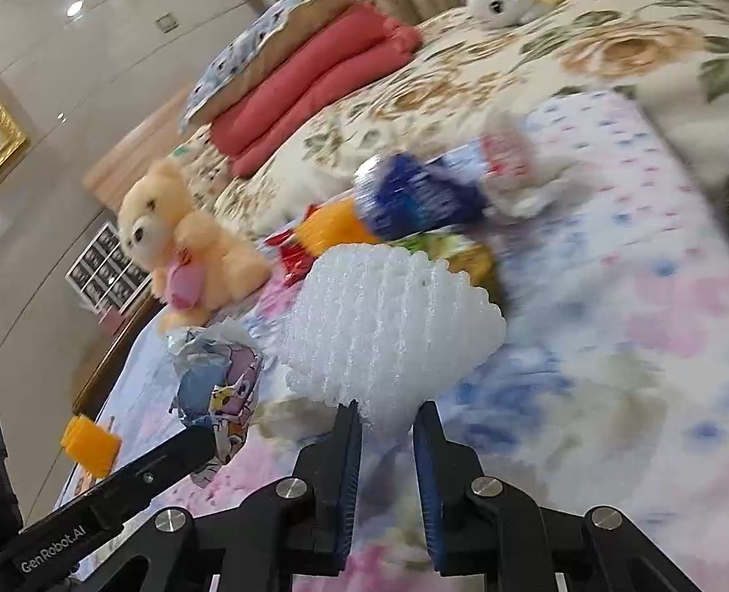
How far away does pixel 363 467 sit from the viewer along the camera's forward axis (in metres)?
0.196

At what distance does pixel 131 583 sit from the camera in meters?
0.048

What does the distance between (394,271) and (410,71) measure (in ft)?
2.211

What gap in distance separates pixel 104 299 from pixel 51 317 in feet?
0.893

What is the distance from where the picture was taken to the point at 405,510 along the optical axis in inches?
6.38

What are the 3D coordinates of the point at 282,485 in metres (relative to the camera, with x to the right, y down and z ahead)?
(-0.018, 0.041, 0.079)

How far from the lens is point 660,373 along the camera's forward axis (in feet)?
0.424

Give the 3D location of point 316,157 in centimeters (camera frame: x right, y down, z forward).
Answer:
(-8.8, -25.2, 69.2)

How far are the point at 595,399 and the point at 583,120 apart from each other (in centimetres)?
26.7

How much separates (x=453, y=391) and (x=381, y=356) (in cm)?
10.1

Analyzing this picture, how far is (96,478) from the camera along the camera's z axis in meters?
0.400

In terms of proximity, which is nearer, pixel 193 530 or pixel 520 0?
pixel 193 530

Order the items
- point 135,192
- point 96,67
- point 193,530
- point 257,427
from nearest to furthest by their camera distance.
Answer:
point 193,530 < point 257,427 < point 135,192 < point 96,67

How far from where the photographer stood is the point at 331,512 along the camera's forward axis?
7.1 cm

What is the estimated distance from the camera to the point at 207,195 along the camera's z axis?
1.176 metres

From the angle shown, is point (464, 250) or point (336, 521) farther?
point (464, 250)

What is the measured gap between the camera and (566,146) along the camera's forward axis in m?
0.280

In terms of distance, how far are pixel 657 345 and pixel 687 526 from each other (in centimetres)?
8.0

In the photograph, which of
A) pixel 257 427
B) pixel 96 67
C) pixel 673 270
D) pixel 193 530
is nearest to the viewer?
pixel 193 530

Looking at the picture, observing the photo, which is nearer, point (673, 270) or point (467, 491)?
point (467, 491)

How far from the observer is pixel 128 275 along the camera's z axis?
1.083m

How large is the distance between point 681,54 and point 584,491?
0.418m

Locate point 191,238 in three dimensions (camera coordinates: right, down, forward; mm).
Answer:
(-205, -69, 438)
